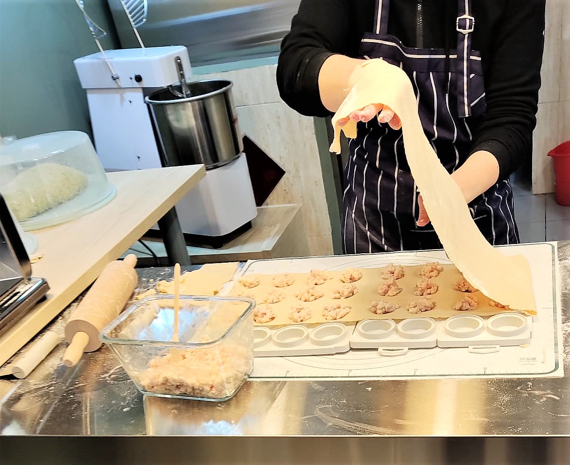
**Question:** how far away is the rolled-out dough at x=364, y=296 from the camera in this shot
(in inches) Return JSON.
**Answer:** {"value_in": 62.7}

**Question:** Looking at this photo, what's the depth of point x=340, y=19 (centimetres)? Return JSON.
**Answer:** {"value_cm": 189.6}

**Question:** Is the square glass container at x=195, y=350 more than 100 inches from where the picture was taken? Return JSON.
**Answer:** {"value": false}

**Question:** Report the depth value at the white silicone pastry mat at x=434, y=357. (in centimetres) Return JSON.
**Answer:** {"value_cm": 141.5}

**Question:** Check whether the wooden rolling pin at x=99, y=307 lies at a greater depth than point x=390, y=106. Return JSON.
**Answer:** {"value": true}

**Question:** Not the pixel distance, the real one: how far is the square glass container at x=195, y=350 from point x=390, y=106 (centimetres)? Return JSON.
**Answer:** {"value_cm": 51.3}

